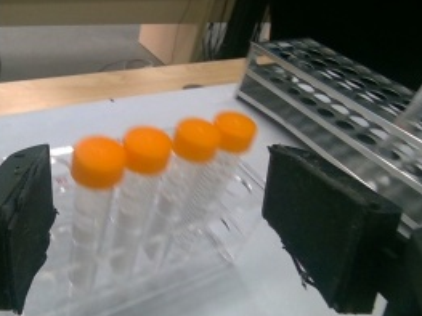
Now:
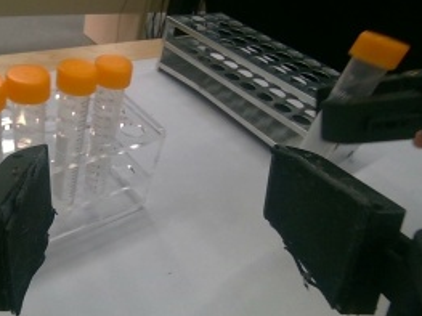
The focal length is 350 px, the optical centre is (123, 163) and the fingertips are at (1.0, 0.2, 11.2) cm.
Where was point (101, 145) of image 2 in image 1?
[204, 205]
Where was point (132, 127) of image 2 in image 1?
[233, 182]
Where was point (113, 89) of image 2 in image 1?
[230, 152]
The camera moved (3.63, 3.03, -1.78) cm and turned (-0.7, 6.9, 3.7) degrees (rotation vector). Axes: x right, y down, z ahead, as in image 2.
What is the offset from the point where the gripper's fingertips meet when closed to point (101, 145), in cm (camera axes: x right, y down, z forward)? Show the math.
Same point in image 1: (204, 205)
Lens distortion: small
Corrected for the turn = (204, 205) rotated by (0.7, -6.9, -3.7) degrees = (163, 196)
Parallax in x = 163 − 101 = 62 px
Pixels from centre = 163 − 123 = 40 px
Depth = (focal length × move right − pixels from centre × move ahead) / parallax = (350 × 3.63 − 40 × (-1.78)) / 62 = (1270.5 − (-71.2)) / 62 = 1341.7 / 62 = 21.6 cm
Right of the camera = (x − centre x) × depth / focal length = (101 − 123) × 21.6 / 350 = -1.4 cm
Down from the camera = (y − centre y) × depth / focal length = (145 − 163) × 21.6 / 350 = -1.1 cm
From the fingertips = (right, down, depth) − fingertips = (-1.4, -1.1, 21.6) − (1.0, 0.2, 11.2) = (-2.4, -1.3, 10.4) cm
Is that point where the fingertips would close? no
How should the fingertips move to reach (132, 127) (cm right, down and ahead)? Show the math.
Same point in image 1: (233, 182)
Lens distortion: small
Corrected for the turn = (233, 182) rotated by (0.7, -6.9, -3.7) degrees = (189, 172)
Parallax in x = 189 − 132 = 57 px
Pixels from centre = 189 − 123 = 66 px
Depth = (focal length × move right − pixels from centre × move ahead) / parallax = (350 × 3.63 − 66 × (-1.78)) / 57 = (1270.5 − (-117.48)) / 57 = 1387.98 / 57 = 24.4 cm
Right of the camera = (x − centre x) × depth / focal length = (132 − 123) × 24.4 / 350 = 0.6 cm
Down from the camera = (y − centre y) × depth / focal length = (127 − 163) × 24.4 / 350 = -2.5 cm
From the fingertips = (right, down, depth) − fingertips = (0.6, -2.5, 24.4) − (1.0, 0.2, 11.2) = (-0.4, -2.7, 13.2) cm
Is that point where the fingertips would close? no
